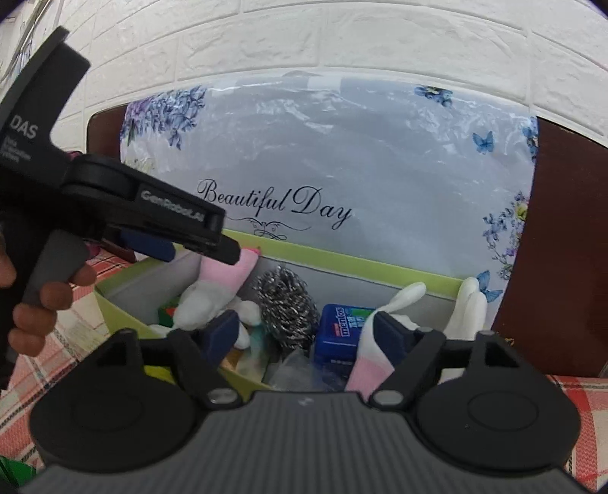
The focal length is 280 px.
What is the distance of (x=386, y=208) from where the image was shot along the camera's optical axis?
9.09 inches

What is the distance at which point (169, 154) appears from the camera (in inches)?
11.81

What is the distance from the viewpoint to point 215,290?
0.766ft

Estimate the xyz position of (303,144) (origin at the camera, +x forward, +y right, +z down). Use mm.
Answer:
(240, -1, -90)

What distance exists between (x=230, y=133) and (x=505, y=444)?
0.974ft

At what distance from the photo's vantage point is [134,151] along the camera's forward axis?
0.321m

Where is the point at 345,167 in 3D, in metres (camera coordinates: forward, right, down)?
(0.233, 0.035, -0.067)

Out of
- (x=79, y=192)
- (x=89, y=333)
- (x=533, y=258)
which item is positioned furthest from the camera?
(x=89, y=333)

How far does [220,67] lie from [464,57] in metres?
0.257

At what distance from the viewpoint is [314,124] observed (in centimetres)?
23.0

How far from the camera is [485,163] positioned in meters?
0.186

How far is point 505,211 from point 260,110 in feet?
0.777

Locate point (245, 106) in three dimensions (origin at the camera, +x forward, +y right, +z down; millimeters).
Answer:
(249, -57, -135)

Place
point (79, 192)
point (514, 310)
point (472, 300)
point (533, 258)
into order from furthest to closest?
point (514, 310)
point (533, 258)
point (472, 300)
point (79, 192)

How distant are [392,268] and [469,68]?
19.7 cm

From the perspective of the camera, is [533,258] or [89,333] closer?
[533,258]

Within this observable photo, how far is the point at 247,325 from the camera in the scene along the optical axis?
0.227m

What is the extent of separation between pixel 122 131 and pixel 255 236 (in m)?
0.268

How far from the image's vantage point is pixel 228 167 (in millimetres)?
275

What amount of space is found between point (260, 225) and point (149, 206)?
0.174 meters

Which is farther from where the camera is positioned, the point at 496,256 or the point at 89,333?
the point at 89,333

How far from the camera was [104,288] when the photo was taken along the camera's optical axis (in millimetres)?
184

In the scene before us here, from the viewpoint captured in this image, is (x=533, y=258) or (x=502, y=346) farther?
(x=533, y=258)
